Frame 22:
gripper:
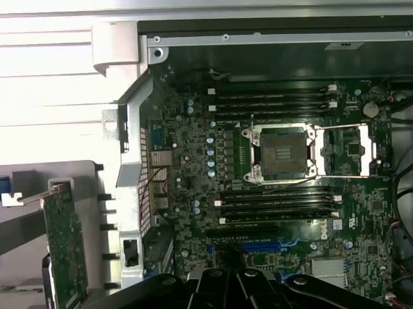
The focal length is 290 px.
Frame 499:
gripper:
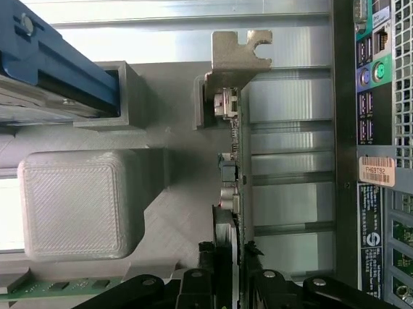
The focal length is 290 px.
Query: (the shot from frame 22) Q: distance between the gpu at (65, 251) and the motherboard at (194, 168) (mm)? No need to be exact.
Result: 173 millimeters
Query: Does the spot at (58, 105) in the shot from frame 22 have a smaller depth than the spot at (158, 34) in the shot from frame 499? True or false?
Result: False
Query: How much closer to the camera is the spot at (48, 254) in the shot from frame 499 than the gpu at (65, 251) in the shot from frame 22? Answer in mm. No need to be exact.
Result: 242 millimeters
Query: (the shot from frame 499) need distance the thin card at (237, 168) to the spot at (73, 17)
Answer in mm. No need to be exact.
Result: 173 millimeters
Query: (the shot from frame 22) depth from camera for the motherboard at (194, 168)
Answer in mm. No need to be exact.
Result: 357 millimeters
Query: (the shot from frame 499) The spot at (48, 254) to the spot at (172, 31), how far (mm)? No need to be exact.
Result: 185 millimeters
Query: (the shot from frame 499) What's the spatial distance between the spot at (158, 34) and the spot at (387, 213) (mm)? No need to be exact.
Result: 212 millimeters
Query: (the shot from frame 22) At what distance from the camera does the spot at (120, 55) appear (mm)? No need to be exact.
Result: 208 millimeters
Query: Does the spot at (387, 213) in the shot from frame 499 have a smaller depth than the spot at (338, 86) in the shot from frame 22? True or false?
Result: True
